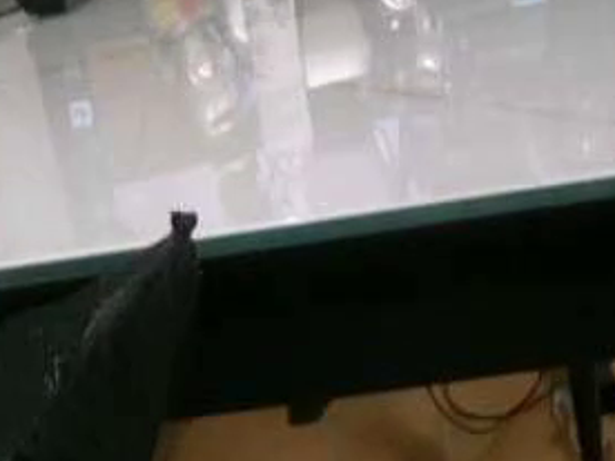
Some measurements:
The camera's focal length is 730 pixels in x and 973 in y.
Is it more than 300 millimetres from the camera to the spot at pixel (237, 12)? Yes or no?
Yes.
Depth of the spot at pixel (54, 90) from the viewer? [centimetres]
Approximately 40.2 centimetres.
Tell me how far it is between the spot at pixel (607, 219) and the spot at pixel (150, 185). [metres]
Approximately 0.139 metres.
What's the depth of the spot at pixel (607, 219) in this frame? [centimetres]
Approximately 17.0 centimetres.
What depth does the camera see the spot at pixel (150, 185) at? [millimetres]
Approximately 235 millimetres.
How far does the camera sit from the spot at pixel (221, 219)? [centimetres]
Approximately 19.8 centimetres.
